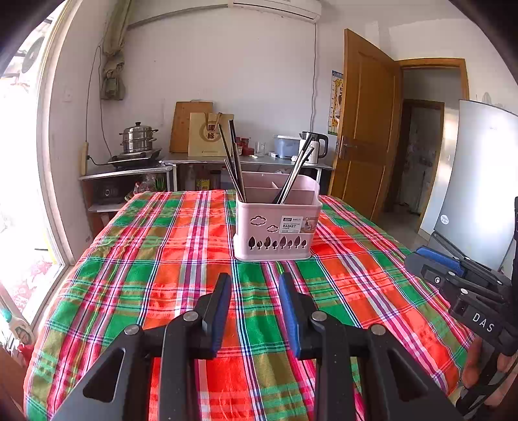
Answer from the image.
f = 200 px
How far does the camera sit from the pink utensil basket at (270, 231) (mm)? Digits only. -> 341
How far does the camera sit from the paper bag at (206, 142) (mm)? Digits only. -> 1286
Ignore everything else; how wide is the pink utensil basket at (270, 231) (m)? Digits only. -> 0.144
